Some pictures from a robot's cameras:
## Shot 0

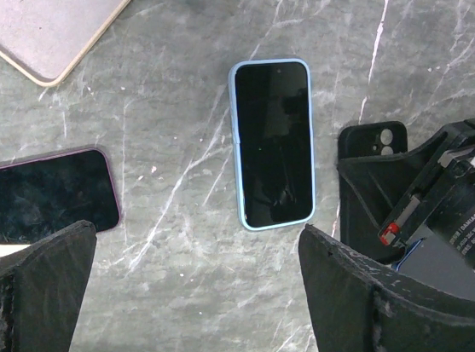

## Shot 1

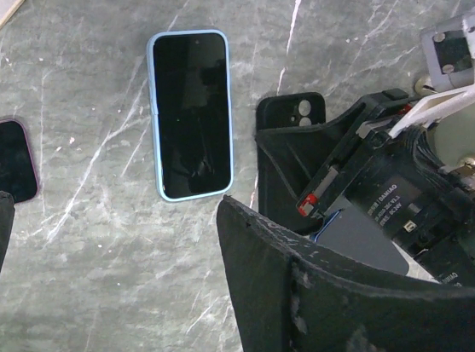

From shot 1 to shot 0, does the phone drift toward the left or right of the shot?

right

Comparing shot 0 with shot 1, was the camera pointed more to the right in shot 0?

no

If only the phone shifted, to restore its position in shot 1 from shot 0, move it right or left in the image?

left

